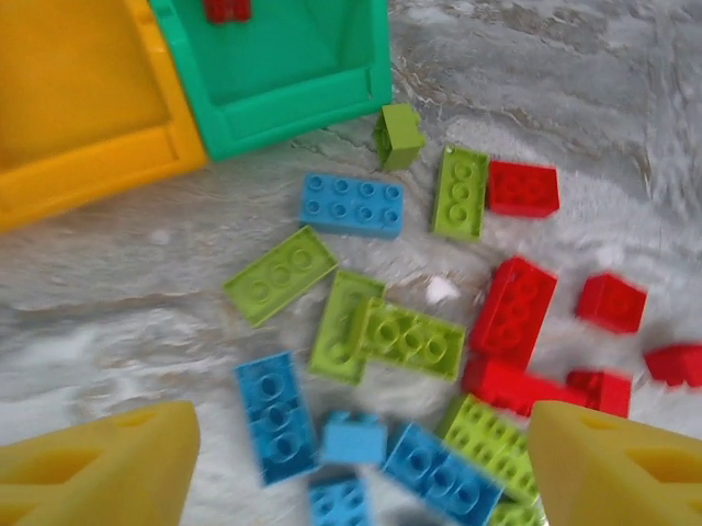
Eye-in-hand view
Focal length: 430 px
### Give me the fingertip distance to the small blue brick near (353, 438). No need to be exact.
0.14 metres

